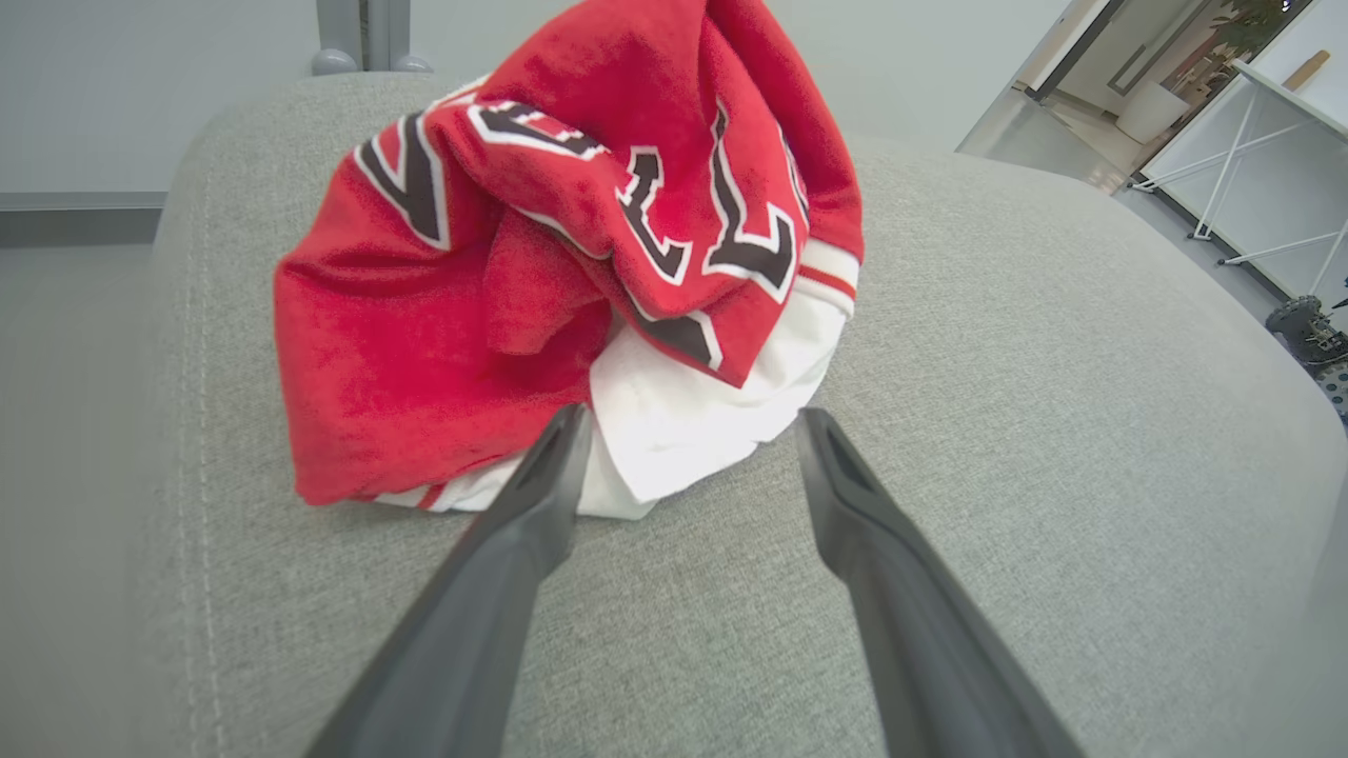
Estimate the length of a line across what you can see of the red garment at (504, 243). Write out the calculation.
Actual size ≈ 13.6 cm
Opposite edges: (275, 318), (839, 136)
Size in the image = √((839 − 275)² + (318 − 136)²) = 593 px
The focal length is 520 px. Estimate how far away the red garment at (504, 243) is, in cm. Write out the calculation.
Distance from the camera = focal length × actual size / size in the image = 520 × 13.6 / 593 = 11.9 cm
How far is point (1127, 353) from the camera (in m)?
0.353
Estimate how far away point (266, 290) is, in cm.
18.1
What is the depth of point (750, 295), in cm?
11.7
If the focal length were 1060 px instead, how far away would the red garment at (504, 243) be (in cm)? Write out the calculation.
Distance from the camera = focal length × actual size / size in the image = 1060 × 13.6 / 593 = 24.3 cm
